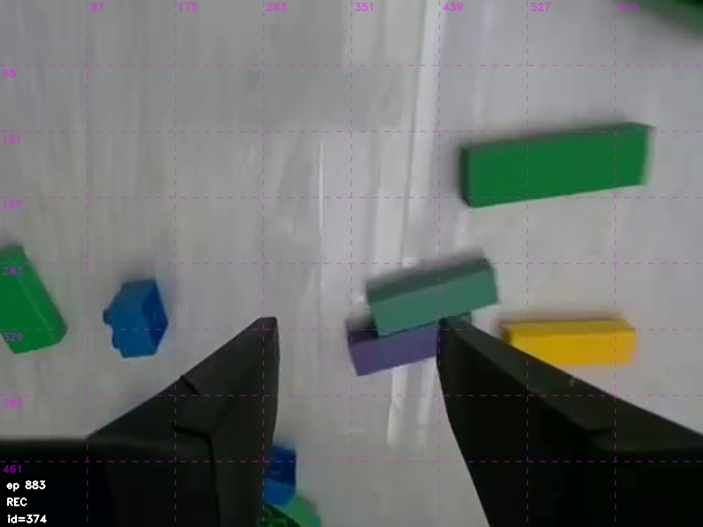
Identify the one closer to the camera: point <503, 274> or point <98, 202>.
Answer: Point <98, 202>
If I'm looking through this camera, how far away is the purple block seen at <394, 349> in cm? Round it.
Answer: 29 centimetres
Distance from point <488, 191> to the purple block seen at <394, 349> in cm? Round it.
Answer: 11 centimetres
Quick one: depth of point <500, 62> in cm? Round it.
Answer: 24 centimetres
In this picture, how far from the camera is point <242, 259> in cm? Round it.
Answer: 27 centimetres
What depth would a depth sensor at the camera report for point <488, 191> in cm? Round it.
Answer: 25 centimetres
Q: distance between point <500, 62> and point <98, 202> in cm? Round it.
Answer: 22 centimetres
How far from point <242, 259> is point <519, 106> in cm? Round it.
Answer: 17 centimetres
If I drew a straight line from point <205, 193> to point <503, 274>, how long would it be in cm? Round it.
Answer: 18 centimetres
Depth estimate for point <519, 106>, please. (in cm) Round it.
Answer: 25 centimetres
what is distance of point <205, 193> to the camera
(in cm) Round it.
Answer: 25 centimetres
